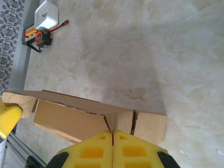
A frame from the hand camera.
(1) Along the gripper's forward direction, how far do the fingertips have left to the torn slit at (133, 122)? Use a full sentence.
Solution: The remaining forward travel before the fingers are even with the torn slit at (133, 122) is 4.6 cm.
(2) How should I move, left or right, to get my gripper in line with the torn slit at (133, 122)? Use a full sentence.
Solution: To line up with the torn slit at (133, 122), the gripper must shift right.
